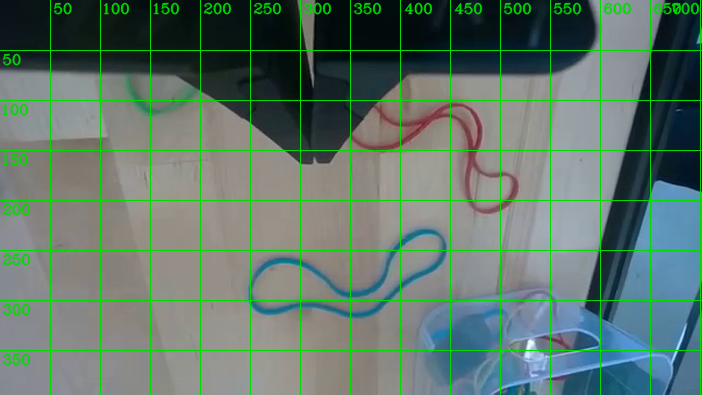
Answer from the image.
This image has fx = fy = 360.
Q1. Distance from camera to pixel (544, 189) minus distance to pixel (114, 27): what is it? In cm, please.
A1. That's about 21.0 cm.

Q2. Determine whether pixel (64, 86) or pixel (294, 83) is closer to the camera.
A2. Pixel (294, 83) is closer to the camera.

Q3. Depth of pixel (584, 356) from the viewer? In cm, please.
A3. Pixel (584, 356) sits about 20.0 cm away.

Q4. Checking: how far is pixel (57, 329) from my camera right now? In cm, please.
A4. The depth is 20.2 cm.

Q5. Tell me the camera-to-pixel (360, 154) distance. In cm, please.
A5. The camera is 20.7 cm from pixel (360, 154).

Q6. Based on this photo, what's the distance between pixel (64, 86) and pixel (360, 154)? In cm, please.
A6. The distance is about 14.7 cm.

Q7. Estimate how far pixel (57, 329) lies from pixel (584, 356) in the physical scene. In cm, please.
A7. Roughly 30.1 cm in a straight line.

